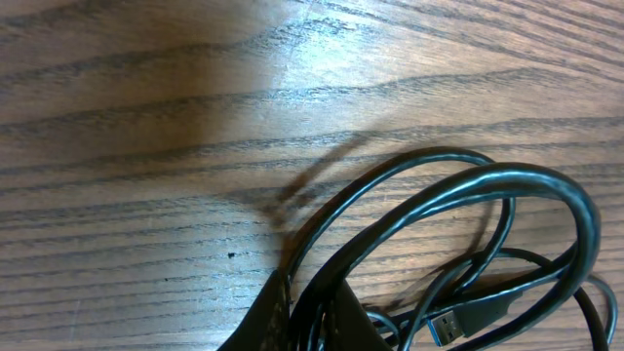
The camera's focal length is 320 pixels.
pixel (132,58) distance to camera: 86 mm
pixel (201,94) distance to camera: 94 mm
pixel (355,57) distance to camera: 100 mm
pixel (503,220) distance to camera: 135 mm
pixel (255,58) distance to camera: 94 mm
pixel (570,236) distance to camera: 153 mm
